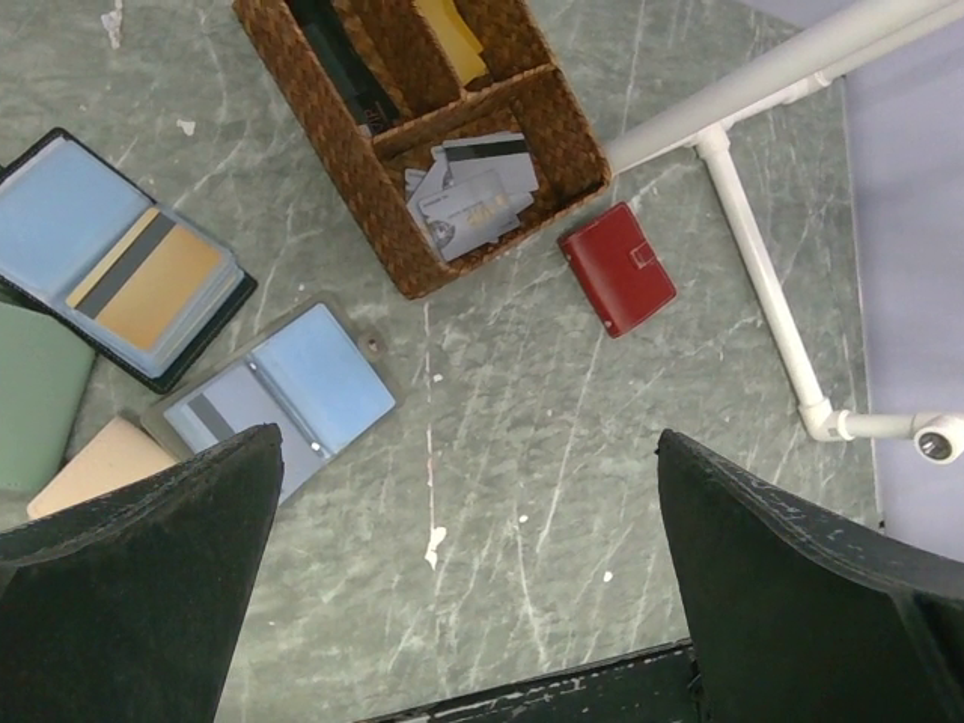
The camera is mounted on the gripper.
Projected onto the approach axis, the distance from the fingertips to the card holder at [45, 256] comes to 217mm.
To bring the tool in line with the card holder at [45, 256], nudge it left.
